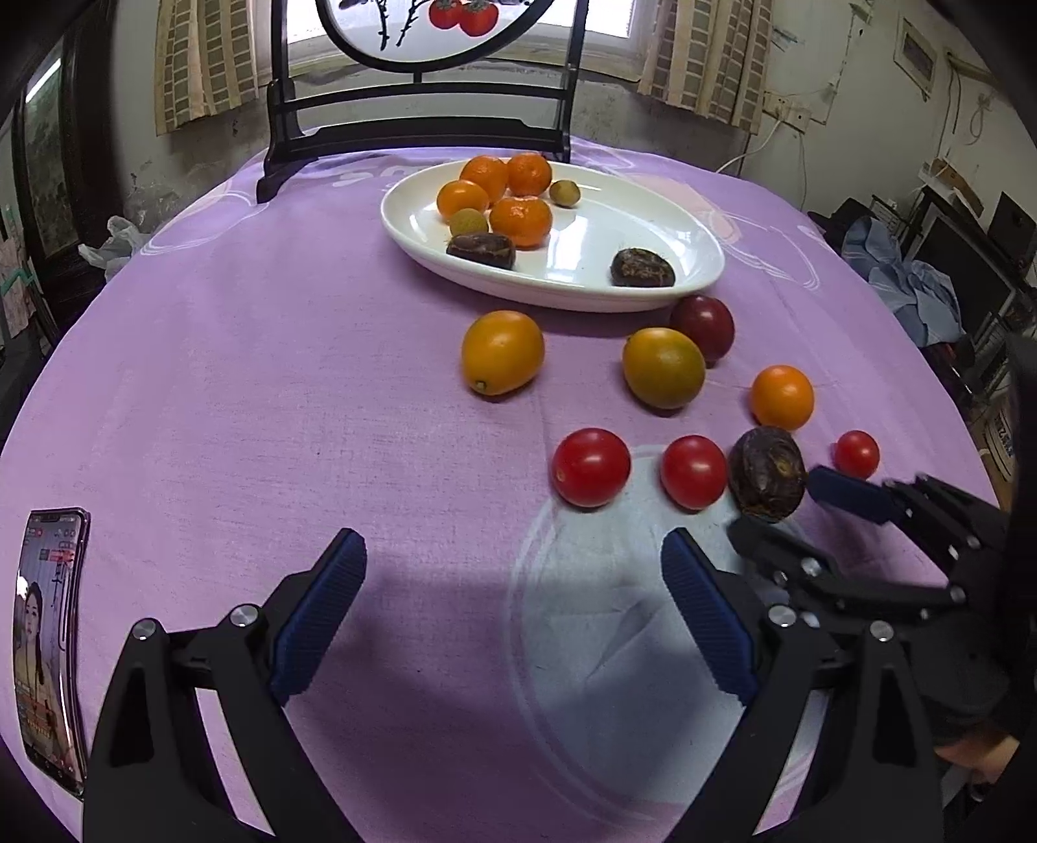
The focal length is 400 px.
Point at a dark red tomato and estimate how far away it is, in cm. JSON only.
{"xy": [592, 458], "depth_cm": 13.9}
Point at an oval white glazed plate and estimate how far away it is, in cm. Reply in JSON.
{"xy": [617, 214], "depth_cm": 32.2}
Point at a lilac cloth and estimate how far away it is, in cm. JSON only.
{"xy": [260, 390], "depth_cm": 17.0}
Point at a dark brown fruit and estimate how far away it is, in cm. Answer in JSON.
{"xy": [765, 460], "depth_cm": 14.9}
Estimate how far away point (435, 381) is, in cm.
18.4
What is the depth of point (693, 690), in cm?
10.9
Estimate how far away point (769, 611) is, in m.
0.067
